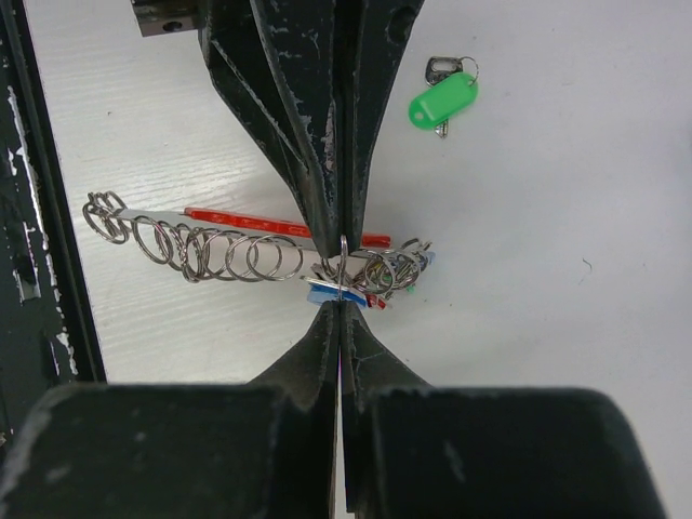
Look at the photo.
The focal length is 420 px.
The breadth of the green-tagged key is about 2.1 cm.
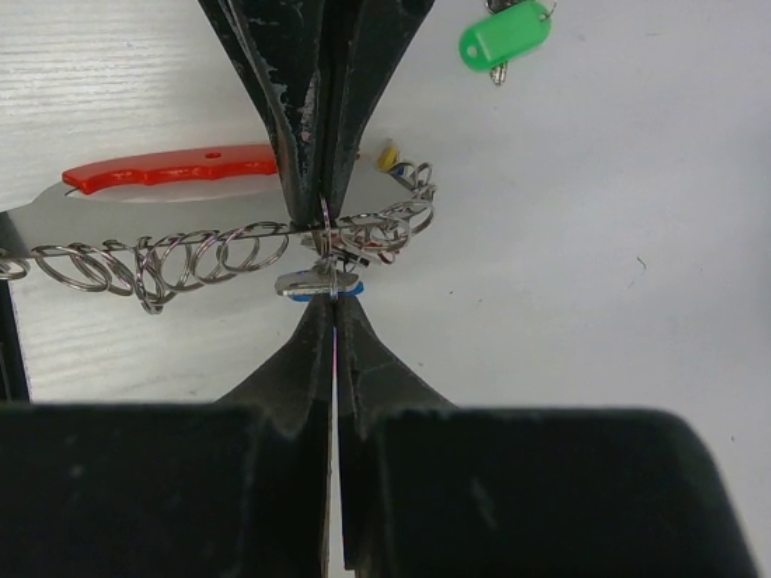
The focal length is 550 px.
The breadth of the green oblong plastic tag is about 2.2 cm.
